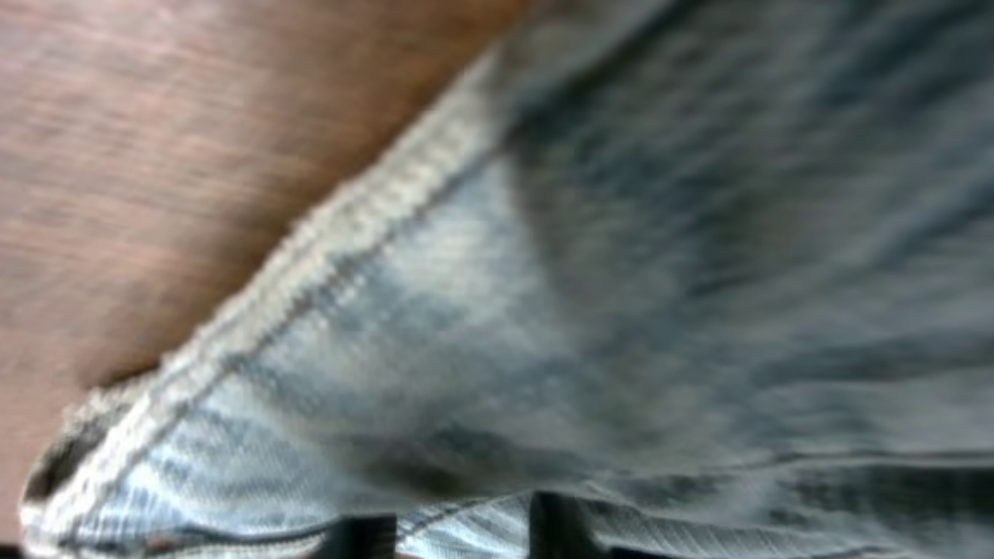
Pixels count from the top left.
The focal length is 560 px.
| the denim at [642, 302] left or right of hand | right |
